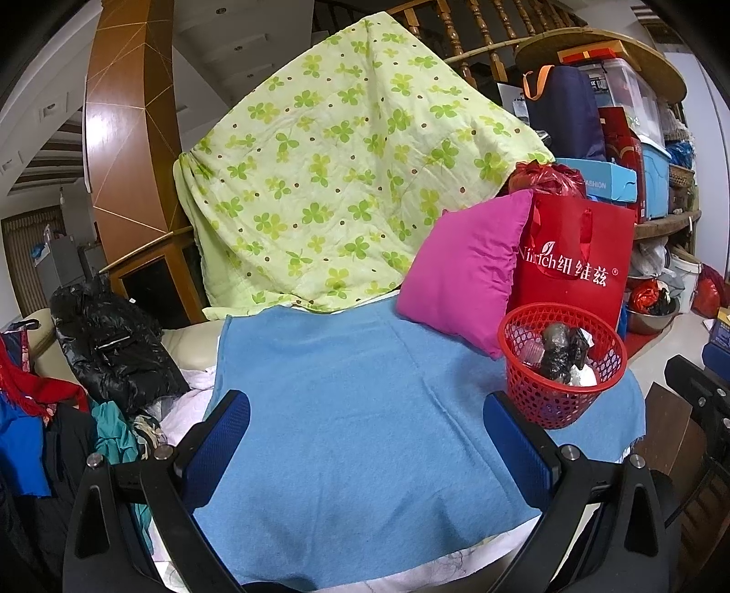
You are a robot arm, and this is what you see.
How far would I have to move to get from the surface at (456, 261) to the surface at (414, 356) in a straight line? -> approx. 9.5 inches
Distance of the surface at (179, 462) from the lens? -> approx. 2.4 inches
Who is nearer to the camera, the surface at (498, 463) or the surface at (404, 349)? -> the surface at (498, 463)
which one is more distant the surface at (202, 260) or the surface at (445, 320) -> the surface at (202, 260)
Is the surface at (456, 261) more than 40 inches from where the picture was taken? Return a boolean. -> false
How far from the camera would you say the surface at (414, 356) is? -> approx. 24.8 inches
